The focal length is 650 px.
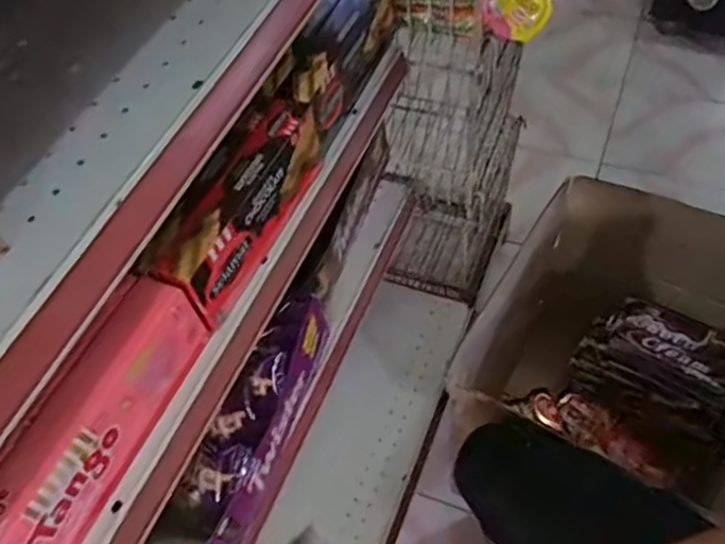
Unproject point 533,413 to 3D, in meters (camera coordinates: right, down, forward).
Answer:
(0.300, 0.248, 1.121)

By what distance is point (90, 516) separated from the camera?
0.482 m

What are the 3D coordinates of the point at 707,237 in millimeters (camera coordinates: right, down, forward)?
(511, -51, 938)

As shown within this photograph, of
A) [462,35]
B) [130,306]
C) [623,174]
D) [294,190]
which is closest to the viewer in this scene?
[130,306]

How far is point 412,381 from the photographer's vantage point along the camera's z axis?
42.46 inches

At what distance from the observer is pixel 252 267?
0.599 metres

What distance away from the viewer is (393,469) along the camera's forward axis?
39.82 inches

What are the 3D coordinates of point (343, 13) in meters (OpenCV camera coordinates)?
(-0.019, -0.266, 0.680)

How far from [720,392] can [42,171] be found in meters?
0.989

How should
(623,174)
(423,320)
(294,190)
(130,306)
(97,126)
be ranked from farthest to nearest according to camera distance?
(623,174) > (423,320) > (294,190) > (130,306) > (97,126)

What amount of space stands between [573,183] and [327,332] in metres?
0.467

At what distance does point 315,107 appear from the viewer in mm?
621

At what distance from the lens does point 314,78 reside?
2.065 ft

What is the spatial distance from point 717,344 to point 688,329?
0.076m

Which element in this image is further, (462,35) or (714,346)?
(714,346)

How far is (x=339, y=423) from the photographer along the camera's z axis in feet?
3.420

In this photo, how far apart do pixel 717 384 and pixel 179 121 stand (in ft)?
3.048

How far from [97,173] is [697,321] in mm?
1005

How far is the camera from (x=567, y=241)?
1085 mm

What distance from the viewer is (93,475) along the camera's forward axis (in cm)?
47.7

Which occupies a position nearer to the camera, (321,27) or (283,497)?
(321,27)

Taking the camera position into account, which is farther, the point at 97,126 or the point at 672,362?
the point at 672,362

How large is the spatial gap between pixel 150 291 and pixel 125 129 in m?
0.131
